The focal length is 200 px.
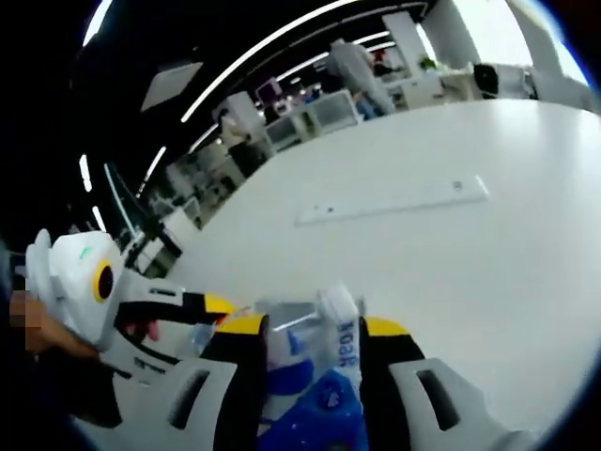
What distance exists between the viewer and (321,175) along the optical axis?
447 mm

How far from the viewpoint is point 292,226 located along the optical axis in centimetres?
33.2

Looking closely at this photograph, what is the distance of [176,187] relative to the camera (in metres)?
4.30

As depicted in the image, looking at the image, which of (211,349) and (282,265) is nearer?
(211,349)

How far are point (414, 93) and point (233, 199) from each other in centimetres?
269.8

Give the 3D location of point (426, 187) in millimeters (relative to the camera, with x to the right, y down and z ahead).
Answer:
(165, -58, 243)

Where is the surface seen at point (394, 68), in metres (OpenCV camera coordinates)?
(1.994, -3.779, 3.221)

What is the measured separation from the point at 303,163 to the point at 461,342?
589 millimetres

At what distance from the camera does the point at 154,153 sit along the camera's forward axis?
12.463ft

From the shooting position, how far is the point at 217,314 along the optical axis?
0.508ft

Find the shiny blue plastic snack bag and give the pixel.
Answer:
[315, 404]

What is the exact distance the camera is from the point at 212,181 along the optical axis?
4.23 m

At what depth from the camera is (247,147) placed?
3.15 meters

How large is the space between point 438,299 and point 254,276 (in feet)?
0.79

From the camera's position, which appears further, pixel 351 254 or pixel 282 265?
pixel 282 265

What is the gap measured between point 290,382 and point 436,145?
439mm

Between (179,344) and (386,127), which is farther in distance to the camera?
(386,127)

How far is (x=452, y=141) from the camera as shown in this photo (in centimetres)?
29.6
